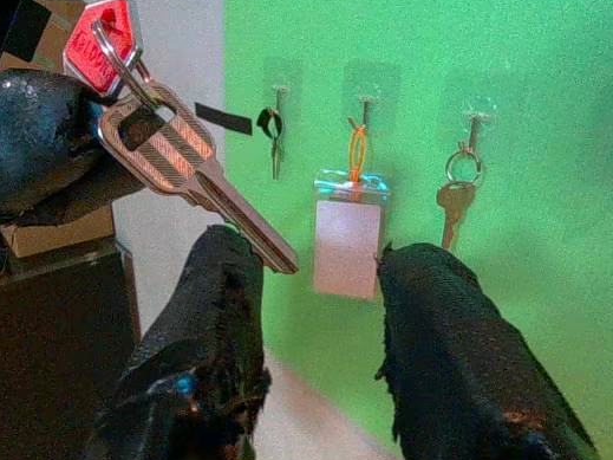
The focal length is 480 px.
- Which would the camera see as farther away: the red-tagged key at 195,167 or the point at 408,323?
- The red-tagged key at 195,167
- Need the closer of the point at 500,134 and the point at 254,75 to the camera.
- The point at 500,134
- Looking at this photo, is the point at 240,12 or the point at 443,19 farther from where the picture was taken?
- The point at 240,12
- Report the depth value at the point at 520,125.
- ~252 millimetres
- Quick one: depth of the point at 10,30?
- ~154 millimetres
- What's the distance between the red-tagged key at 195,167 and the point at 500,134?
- ~202 millimetres
